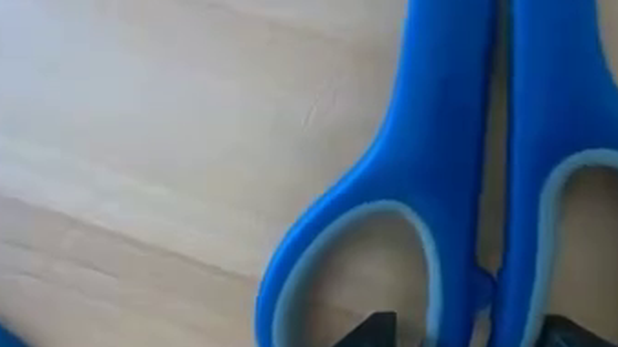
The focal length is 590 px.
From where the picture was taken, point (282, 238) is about 10.8 cm away.
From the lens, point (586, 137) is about 8.4 cm away.
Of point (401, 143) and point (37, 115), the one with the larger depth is point (37, 115).
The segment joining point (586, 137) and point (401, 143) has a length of 2.8 cm.
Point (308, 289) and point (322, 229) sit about 1.4 cm from each other.
